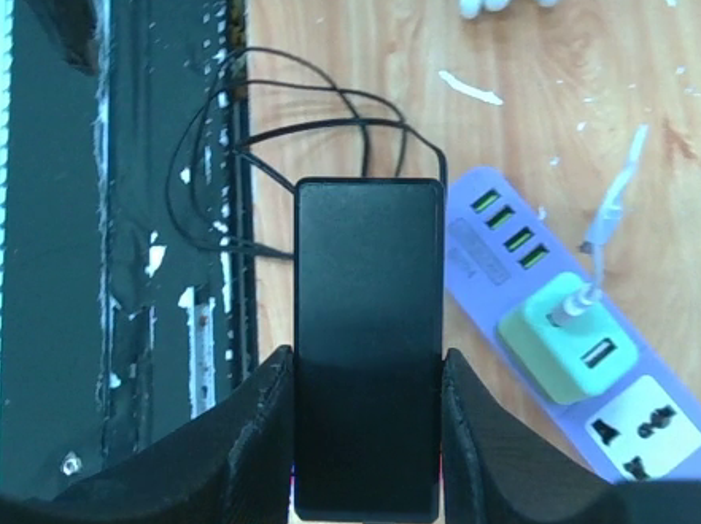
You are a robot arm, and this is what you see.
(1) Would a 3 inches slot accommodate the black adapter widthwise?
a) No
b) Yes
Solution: b) Yes
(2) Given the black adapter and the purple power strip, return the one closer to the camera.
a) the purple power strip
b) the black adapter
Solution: b) the black adapter
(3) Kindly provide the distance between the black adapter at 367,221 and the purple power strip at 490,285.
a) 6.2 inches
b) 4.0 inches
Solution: a) 6.2 inches
